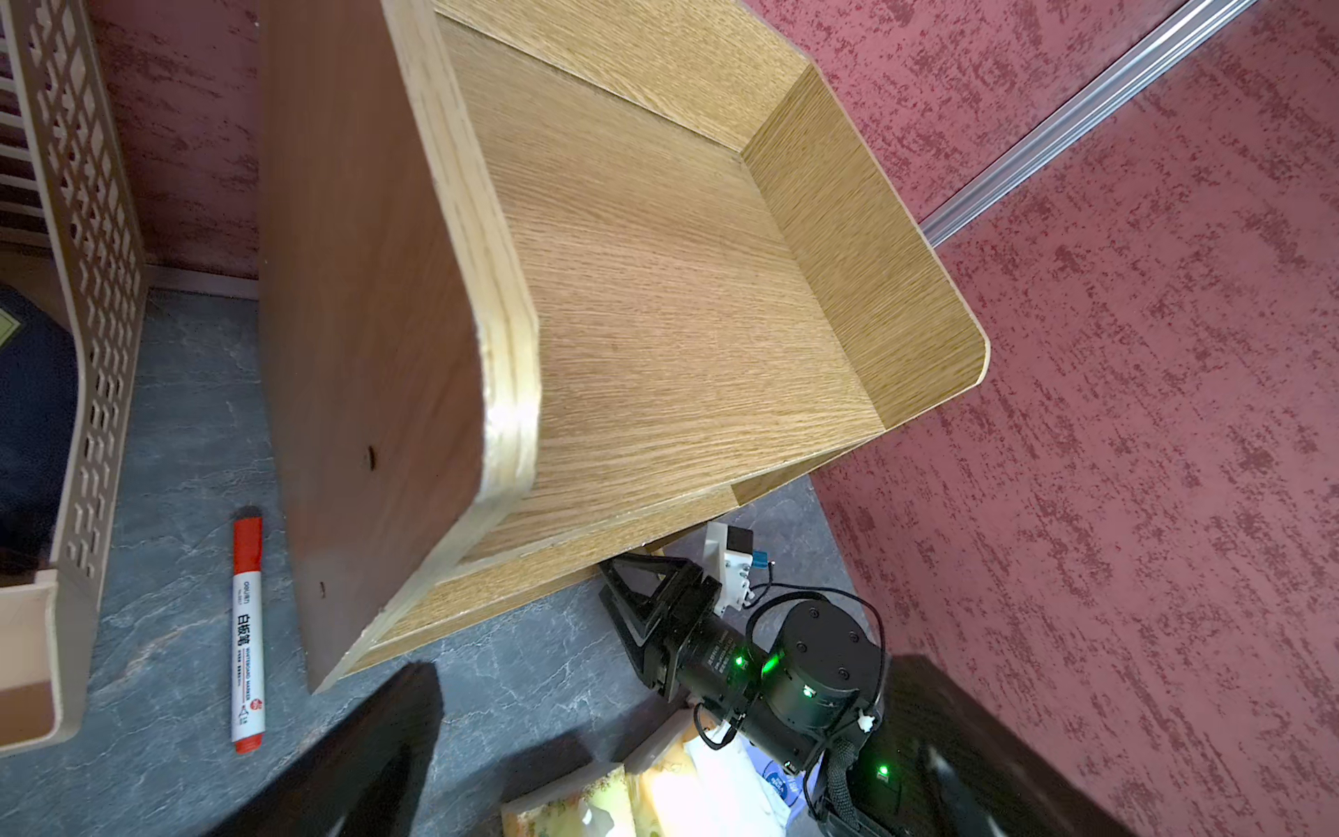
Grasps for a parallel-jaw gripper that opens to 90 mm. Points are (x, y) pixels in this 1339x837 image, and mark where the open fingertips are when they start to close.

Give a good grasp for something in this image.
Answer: [[209, 640], [283, 622]]

